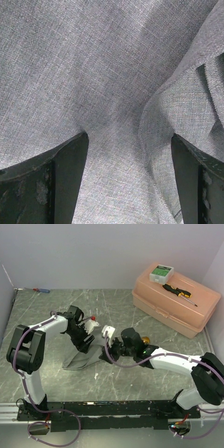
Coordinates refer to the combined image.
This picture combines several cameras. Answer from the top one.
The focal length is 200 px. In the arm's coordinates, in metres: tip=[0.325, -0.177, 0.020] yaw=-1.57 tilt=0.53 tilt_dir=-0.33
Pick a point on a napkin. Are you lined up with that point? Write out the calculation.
Napkin: at (56, 69)
Spot straight below the gripper: (126, 131)
Offset right in the image ≈ -0.045 m
Offset up in the image ≈ 0.050 m
Image right, in the arm's axes = (cos(yaw), sin(yaw)) = (cos(-1.57), sin(-1.57)) = (0.001, -1.000)
Image up, in the arm's axes = (-sin(yaw), cos(yaw)) = (1.000, 0.001)
Move = offset right * image right + offset up * image up = -0.045 * (0.001, -1.000) + 0.050 * (1.000, 0.001) = (0.050, 0.045) m
Target = tip + move = (0.325, -0.177) + (0.050, 0.045) = (0.375, -0.132) m
Length of the move = sqrt(0.050^2 + 0.045^2) = 0.067 m
Lined up (within 0.02 m)? 0.067 >= 0.02, so no
